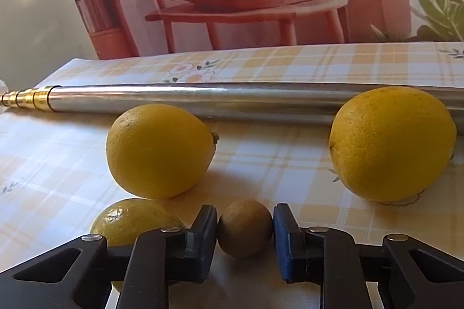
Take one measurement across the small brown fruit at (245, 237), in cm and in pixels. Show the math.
True span ≈ 2.3 cm
Edges: (245, 200), (245, 258)
Span in the image = 258 - 200 = 58 px
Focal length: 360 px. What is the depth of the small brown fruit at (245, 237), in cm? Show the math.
Distance = focal length * true span / span in the image = 360 * 2.3 / 58 = 14.3 cm
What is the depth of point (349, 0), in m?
0.58
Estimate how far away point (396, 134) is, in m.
0.14
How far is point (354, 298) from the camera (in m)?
0.06
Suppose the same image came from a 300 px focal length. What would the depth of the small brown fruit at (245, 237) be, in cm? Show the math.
Distance = focal length * true span / span in the image = 300 * 2.3 / 58 = 11.9 cm
